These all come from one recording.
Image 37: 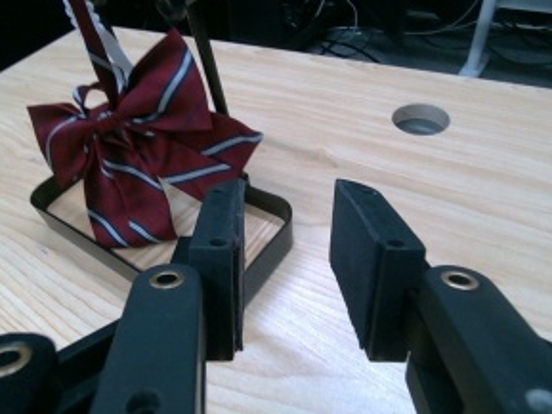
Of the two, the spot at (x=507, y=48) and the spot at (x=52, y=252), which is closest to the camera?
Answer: spot at (x=52, y=252)
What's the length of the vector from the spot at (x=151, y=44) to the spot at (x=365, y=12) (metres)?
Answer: 1.486
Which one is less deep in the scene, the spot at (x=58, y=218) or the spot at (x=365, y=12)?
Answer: spot at (x=58, y=218)
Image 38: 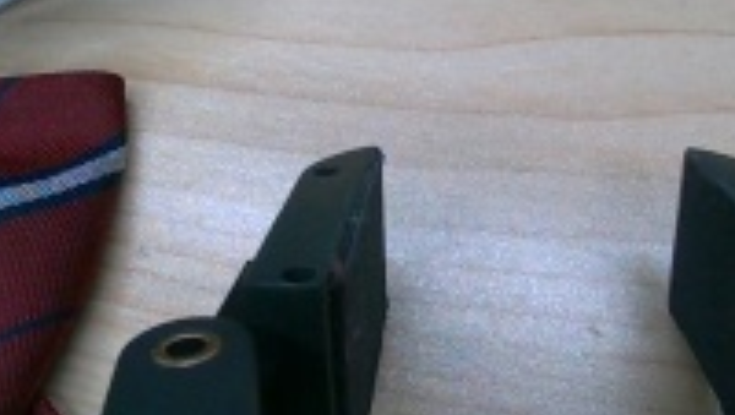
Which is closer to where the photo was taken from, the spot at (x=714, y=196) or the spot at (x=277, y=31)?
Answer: spot at (x=714, y=196)
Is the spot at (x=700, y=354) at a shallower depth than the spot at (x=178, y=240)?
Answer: yes
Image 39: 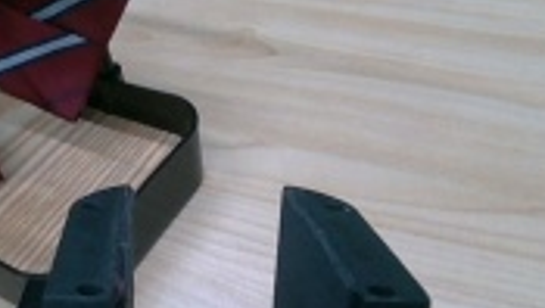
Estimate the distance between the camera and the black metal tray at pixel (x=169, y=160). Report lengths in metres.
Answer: 0.242
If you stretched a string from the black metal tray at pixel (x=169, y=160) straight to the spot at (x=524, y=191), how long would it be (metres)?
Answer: 0.129
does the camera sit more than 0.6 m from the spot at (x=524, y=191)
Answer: no
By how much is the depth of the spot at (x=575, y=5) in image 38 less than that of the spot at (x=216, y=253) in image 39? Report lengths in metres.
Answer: 0.115
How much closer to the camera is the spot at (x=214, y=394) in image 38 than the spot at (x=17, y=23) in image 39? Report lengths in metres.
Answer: 0.172
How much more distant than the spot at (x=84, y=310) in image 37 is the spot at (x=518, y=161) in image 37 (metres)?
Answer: 0.057
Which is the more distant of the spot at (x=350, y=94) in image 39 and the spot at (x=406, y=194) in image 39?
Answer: spot at (x=350, y=94) in image 39
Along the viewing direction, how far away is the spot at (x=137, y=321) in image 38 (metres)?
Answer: 0.113
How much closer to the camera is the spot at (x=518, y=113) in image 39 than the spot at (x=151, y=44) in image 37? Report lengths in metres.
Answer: 0.264
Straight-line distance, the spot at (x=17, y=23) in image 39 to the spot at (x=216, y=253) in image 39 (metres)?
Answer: 0.111
